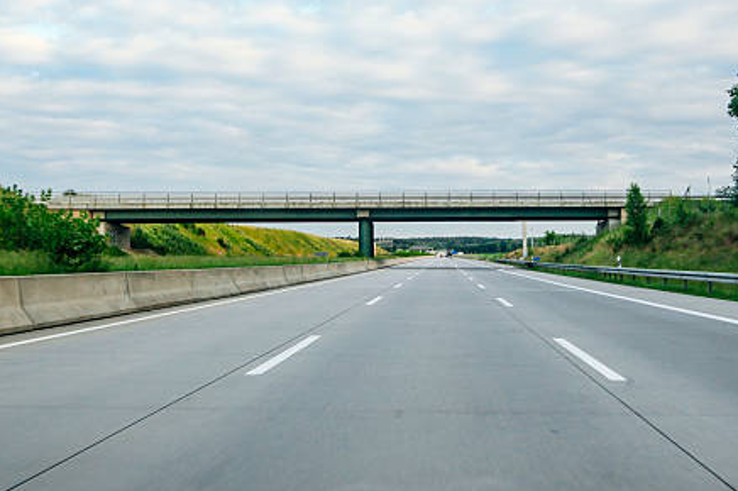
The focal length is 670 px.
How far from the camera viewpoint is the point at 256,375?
690 centimetres

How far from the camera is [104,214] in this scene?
5581cm

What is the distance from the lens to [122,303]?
13.7 metres

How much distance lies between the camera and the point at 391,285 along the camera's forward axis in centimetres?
2657

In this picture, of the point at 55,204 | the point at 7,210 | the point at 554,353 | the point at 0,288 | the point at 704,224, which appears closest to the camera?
the point at 554,353

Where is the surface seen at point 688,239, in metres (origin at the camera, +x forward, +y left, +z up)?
(37.83, -18.54, 0.33)

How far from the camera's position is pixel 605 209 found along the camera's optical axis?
54335mm

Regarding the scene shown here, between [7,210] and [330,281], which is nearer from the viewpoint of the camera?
[7,210]

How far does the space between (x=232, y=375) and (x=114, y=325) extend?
5.37m

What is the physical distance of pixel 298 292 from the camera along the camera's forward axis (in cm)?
2189

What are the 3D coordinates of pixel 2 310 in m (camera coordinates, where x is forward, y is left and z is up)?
(10.34, 5.33, -0.94)

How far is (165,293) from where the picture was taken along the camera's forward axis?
15.7 metres

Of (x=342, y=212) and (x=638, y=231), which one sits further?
(x=342, y=212)

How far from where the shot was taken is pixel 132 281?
14.3m

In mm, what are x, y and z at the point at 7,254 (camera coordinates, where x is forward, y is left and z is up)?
(15003, 7653, -181)

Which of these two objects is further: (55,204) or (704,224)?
(55,204)

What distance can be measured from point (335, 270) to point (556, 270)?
17.5 meters

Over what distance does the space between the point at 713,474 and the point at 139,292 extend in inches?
503

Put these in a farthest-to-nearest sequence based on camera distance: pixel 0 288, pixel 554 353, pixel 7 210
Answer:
pixel 7 210 → pixel 0 288 → pixel 554 353

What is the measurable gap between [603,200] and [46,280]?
162ft

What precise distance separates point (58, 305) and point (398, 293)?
429 inches

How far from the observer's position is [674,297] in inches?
706

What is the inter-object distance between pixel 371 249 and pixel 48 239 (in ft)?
154
